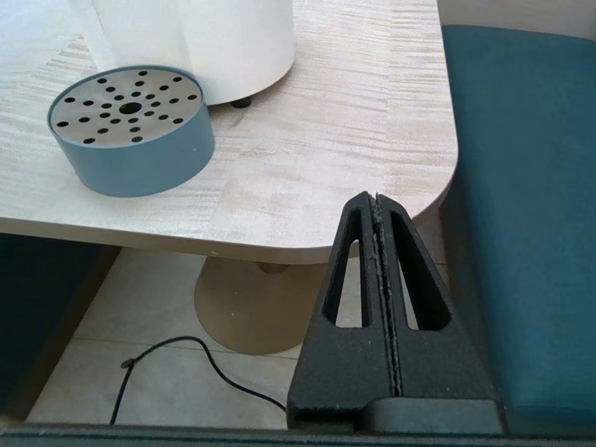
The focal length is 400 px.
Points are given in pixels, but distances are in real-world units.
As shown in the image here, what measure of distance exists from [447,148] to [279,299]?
0.774 meters

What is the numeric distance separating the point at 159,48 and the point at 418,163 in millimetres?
252

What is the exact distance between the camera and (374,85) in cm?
43.9

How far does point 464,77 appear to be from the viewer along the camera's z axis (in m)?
1.043

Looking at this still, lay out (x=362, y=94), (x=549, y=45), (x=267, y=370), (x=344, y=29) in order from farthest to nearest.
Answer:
1. (x=549, y=45)
2. (x=267, y=370)
3. (x=344, y=29)
4. (x=362, y=94)

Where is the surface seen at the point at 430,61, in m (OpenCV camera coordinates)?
(0.164, -0.201, 0.474)

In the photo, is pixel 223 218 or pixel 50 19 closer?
pixel 223 218

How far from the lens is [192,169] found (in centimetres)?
34.7

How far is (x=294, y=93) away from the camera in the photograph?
1.425 ft

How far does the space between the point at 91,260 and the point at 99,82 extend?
31.57 inches

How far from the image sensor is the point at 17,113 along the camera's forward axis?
426 mm

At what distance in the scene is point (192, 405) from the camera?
92.4cm

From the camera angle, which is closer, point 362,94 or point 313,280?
point 362,94

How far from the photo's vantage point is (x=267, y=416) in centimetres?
89.0

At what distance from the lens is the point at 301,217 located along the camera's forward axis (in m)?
0.316

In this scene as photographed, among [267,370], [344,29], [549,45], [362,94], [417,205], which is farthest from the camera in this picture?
[549,45]

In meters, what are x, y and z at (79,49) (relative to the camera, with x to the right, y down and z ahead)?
(-0.270, -0.217, 0.516)

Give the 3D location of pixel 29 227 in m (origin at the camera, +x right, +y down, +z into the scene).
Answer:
(-0.210, 0.003, 0.330)

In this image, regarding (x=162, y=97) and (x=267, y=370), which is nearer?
(x=162, y=97)

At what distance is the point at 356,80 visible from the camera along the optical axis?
1.469ft

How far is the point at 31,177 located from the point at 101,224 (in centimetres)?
9.5

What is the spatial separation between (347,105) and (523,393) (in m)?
0.465

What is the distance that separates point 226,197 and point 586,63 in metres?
1.242
